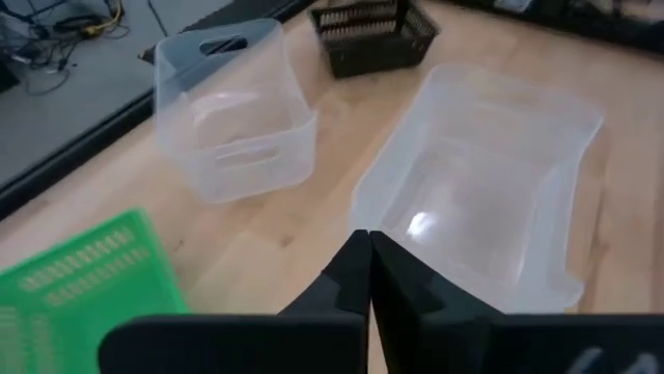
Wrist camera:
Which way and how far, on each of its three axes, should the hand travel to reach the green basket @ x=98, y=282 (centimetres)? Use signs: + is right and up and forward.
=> [-20.9, -11.1, 13.8]
